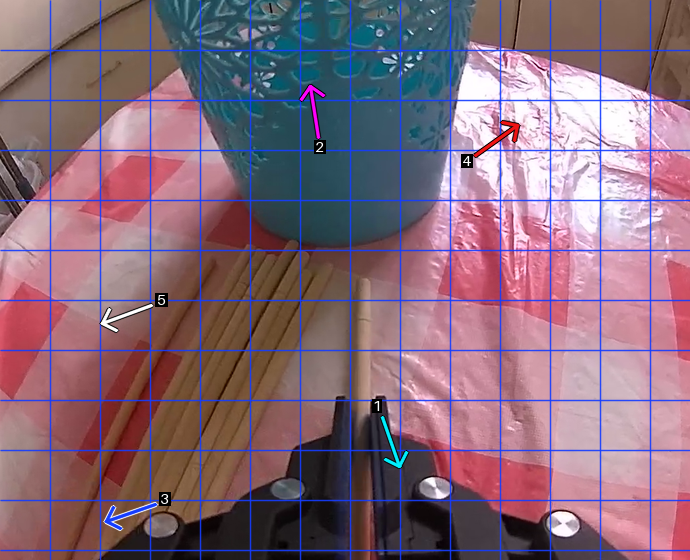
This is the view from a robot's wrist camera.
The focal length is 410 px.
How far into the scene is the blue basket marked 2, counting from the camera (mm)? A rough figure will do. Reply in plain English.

That's 111 mm.

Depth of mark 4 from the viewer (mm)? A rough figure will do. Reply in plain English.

The camera is 224 mm from mark 4.

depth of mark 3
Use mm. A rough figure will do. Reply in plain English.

It's roughly 108 mm from the lens.

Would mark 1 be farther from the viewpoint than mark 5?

No.

